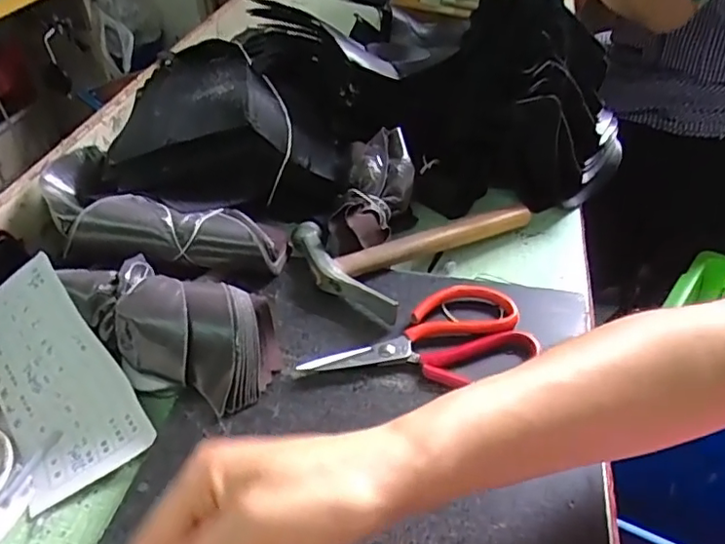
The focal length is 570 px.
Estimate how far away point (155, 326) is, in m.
0.41
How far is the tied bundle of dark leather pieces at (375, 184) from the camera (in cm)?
55.0
